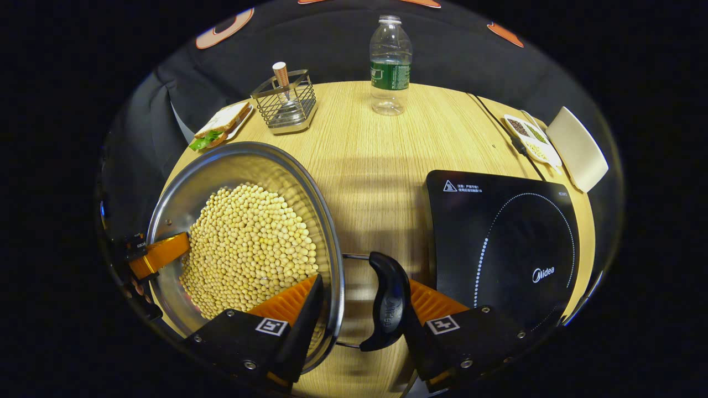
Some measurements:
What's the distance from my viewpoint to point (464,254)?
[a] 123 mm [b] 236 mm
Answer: [a] 123 mm
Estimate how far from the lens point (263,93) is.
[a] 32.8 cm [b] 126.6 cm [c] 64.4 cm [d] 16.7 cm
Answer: [d] 16.7 cm
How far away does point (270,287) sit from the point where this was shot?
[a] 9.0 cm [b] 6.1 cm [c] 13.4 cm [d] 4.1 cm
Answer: [c] 13.4 cm
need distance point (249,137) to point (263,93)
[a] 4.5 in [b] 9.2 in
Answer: [a] 4.5 in
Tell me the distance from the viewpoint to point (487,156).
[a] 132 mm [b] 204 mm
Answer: [b] 204 mm
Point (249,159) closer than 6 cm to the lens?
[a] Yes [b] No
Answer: [b] No
